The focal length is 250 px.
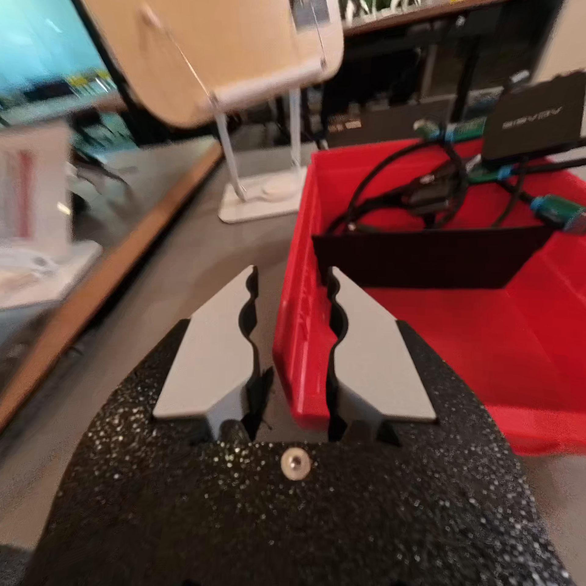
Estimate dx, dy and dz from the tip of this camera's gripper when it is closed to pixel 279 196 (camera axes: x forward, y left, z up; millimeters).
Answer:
(297, 25, 161)

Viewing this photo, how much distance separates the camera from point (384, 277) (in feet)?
0.84

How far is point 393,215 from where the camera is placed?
12.77 inches

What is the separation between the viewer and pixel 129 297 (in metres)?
0.34

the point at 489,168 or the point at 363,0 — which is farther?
the point at 363,0

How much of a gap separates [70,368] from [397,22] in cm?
180.9

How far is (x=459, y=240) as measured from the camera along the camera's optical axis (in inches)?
8.24

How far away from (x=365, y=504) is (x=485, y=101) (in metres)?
0.70

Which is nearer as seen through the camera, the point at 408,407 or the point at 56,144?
the point at 408,407

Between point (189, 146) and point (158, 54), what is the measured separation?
0.38m

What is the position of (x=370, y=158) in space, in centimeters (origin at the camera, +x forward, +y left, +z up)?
(29.9, -9.4, 16.4)

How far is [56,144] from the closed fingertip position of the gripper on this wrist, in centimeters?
39.8

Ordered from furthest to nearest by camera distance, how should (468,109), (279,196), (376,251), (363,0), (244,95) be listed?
(363,0) > (468,109) > (279,196) > (244,95) > (376,251)

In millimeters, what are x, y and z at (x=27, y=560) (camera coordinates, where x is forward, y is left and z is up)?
(167, 180, -182)

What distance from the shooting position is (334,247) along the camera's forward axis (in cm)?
23.2

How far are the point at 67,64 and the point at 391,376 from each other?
5.23 meters

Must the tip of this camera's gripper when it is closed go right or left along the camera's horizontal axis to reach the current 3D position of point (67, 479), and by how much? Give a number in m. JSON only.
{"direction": "left", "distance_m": 0.047}

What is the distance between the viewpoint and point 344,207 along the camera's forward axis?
33.9 centimetres

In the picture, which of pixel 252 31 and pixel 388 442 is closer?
pixel 388 442

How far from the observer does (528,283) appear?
0.22 meters

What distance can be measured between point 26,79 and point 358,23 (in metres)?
4.66

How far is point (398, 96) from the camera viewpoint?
1925 mm

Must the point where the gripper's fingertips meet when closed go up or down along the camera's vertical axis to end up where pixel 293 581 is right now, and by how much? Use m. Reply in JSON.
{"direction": "down", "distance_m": 0.058}

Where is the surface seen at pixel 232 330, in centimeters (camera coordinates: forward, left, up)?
(8.8, 2.2, -1.3)

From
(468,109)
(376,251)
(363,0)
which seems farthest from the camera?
(363,0)

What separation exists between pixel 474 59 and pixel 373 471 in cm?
229.1

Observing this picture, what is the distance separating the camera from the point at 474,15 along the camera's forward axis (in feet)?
3.81
